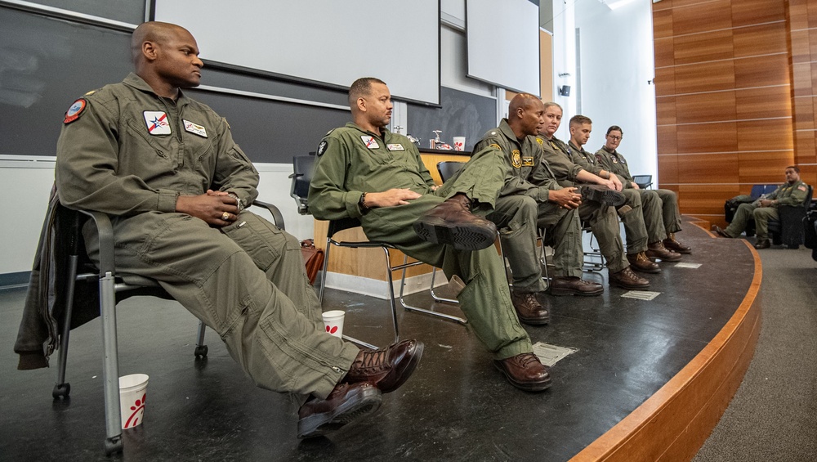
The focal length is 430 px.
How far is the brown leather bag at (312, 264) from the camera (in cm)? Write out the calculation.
Endpoints: (303, 240), (313, 283)
Physical size ≈ 23.5 cm
Apparent size = √((313 − 303)² + (283 − 240)²) = 44 px
Distance from the camera = focal length × physical size / apparent size = 430 × 23.5 / 44 = 229.7 cm
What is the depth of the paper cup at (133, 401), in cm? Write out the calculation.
Endpoints: (132, 373), (132, 428)
Physical size ≈ 12.9 cm
Apparent size = 428 − 373 = 55 px
Distance from the camera = focal length × physical size / apparent size = 430 × 12.9 / 55 = 100.9 cm
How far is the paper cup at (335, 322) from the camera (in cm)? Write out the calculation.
Endpoints: (339, 310), (339, 338)
Physical size ≈ 9.9 cm
Apparent size = 338 − 310 = 28 px
Distance from the camera = focal length × physical size / apparent size = 430 × 9.9 / 28 = 152.0 cm
